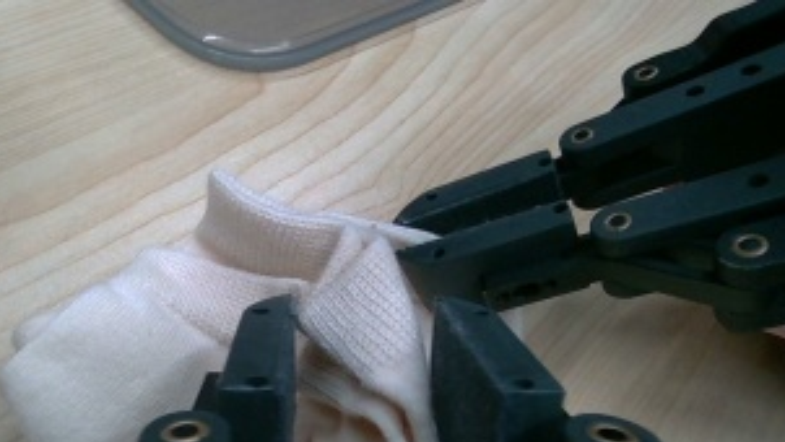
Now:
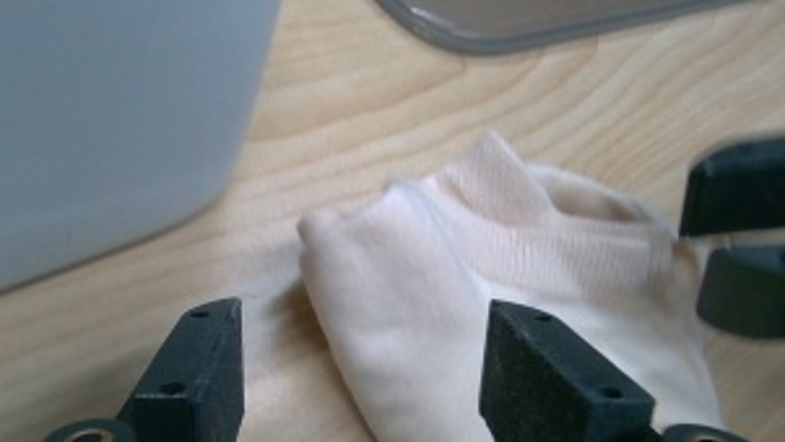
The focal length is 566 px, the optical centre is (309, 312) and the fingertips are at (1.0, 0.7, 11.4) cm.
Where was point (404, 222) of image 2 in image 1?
[104, 322]
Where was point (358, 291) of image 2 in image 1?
[65, 415]
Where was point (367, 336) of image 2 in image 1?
out of view
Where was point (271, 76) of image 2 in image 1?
[27, 143]
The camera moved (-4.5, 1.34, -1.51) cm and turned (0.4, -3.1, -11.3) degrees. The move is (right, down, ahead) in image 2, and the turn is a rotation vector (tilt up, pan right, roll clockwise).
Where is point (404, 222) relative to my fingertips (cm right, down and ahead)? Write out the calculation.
Match in image 1: (104, 322)
Lens distortion: small
With the camera's turn undone = (104, 322) rotated by (-0.4, 3.1, 11.3) degrees = (139, 289)
Parallax in x = 139 - 404 = -265 px
Pixels from centre = 139 - 309 = -170 px
Depth = (focal length * move right - pixels from centre * move ahead) / parallax = (566 * (-4.5) - (-170) * (-1.51)) / (-265) = (-2547 - 256.7) / (-265) = -2803.7 / (-265) = 10.6 cm
Right of the camera = (x - centre x) * depth / focal length = (404 - 309) * 10.6 / 566 = 1.8 cm
Down from the camera = (y - centre y) * depth / focal length = (222 - 312) * 10.6 / 566 = -1.7 cm
Offset = (right, down, depth) - fingertips = (1.8, -1.7, 10.6) - (1.0, 0.7, 11.4) = (0.8, -2.4, -0.8) cm
Would closing now pinch that exact spot? no
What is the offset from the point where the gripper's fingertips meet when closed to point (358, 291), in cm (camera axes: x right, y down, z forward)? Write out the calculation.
Match in image 1: (65, 415)
Lens distortion: small
With the camera's turn undone = (65, 415) rotated by (-0.4, 3.1, 11.3) degrees = (85, 371)
Parallax in x = 85 - 358 = -273 px
Pixels from centre = 85 - 309 = -224 px
Depth = (focal length * move right - pixels from centre * move ahead) / parallax = (566 * (-4.5) - (-224) * (-1.51)) / (-273) = (-2547 - 338.24) / (-273) = -2885.24 / (-273) = 10.6 cm
Right of the camera = (x - centre x) * depth / focal length = (358 - 309) * 10.6 / 566 = 0.9 cm
Down from the camera = (y - centre y) * depth / focal length = (291 - 312) * 10.6 / 566 = -0.4 cm
Offset = (right, down, depth) - fingertips = (0.9, -0.4, 10.6) - (1.0, 0.7, 11.4) = (-0.1, -1.1, -0.8) cm
Would closing now pinch that exact spot? maybe
